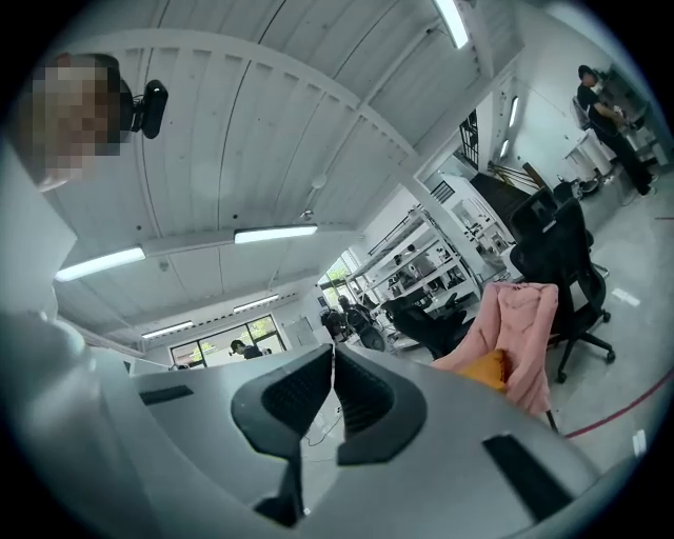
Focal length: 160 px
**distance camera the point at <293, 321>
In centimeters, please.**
Approximately 521.0 cm

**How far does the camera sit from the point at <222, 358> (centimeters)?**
Approximately 388.6 cm

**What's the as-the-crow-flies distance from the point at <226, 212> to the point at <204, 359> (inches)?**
Approximately 185.0 in

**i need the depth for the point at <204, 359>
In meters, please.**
Approximately 3.606 m

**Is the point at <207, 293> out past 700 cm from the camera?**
No

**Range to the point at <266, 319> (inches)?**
Approximately 203.9 in

